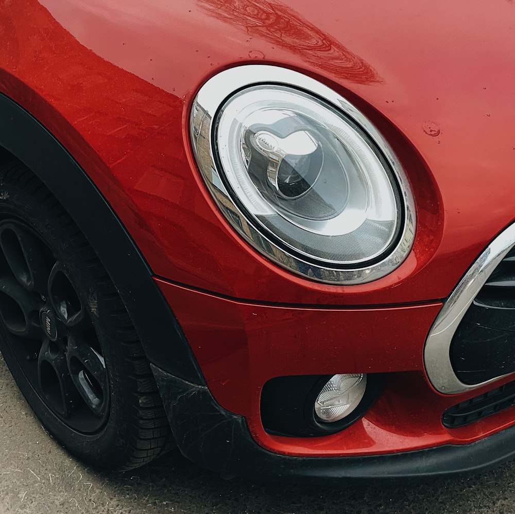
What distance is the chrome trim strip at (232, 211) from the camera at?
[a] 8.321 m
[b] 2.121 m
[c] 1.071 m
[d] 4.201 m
c
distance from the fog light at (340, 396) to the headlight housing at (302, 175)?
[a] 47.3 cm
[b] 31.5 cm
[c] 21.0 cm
b
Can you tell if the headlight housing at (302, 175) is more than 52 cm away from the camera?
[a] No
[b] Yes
b
